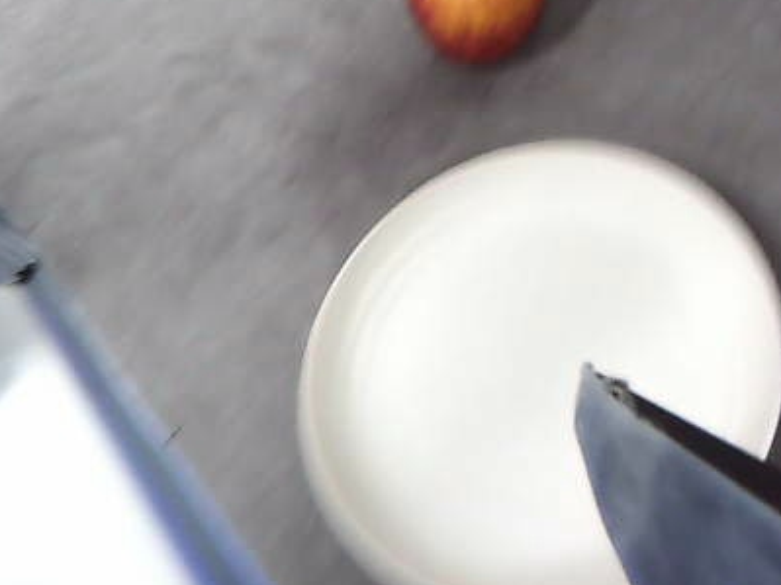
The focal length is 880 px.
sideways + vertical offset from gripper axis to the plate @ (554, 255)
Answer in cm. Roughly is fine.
right by 12, down by 9
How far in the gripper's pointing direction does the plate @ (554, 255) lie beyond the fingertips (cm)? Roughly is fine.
26
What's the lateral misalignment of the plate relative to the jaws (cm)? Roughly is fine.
right by 12
